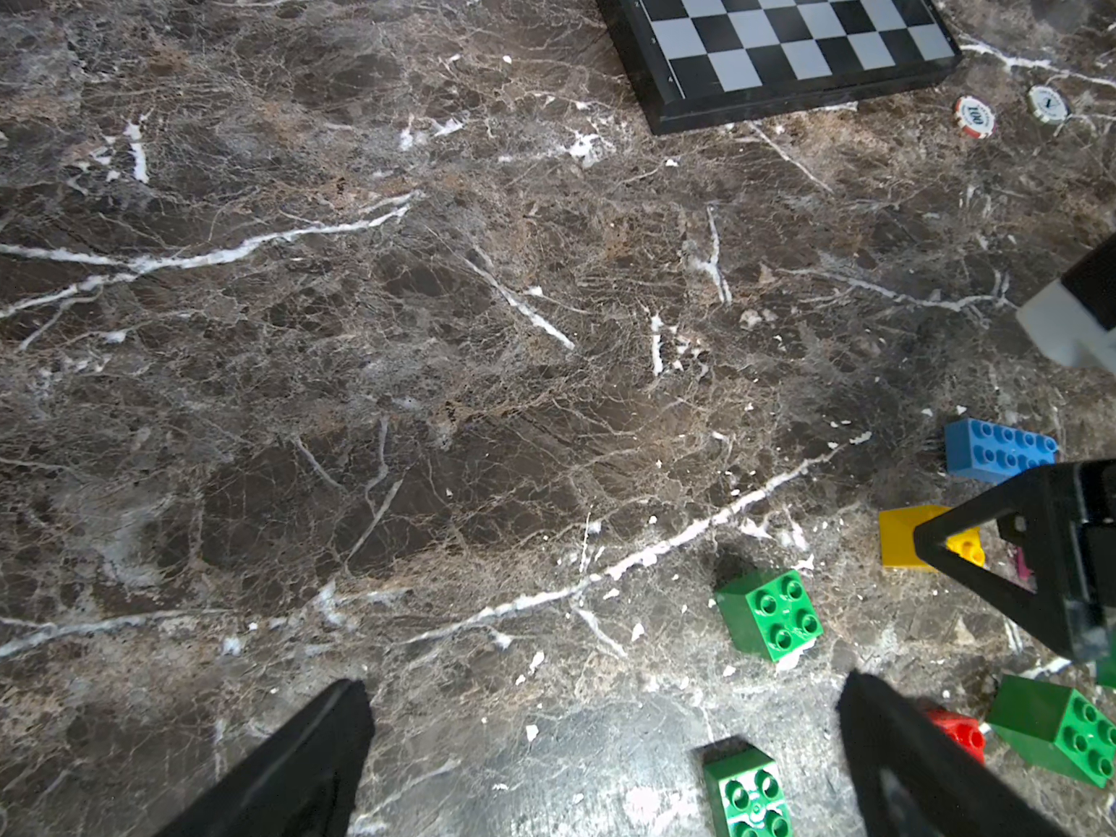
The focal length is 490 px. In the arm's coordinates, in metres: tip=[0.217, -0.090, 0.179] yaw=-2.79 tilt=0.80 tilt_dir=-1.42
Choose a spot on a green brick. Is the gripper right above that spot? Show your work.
Green brick: at (745, 797)
Spot straight below the gripper: (533, 630)
Error right in the image ≈ 0.100 m
Error up in the image ≈ -0.070 m
Image right, in the arm's axes = (cos(yaw), sin(yaw)) = (cos(-2.79), sin(-2.79)) = (-0.939, -0.344)
Image up, in the arm's axes = (-sin(yaw), cos(yaw)) = (0.344, -0.939)
Move = error right × image right + error up × image up = 0.100 × (-0.939, -0.344) + (-0.070) × (0.344, -0.939) = (-0.118, 0.031) m
Goal = tip + move = (0.217, -0.090) + (-0.118, 0.031) = (0.099, -0.059) m
Distance to move = √((-0.118)² + 0.031²) = 0.122 m
Lined up (within 0.02 m)? 0.122 ≥ 0.02, so no
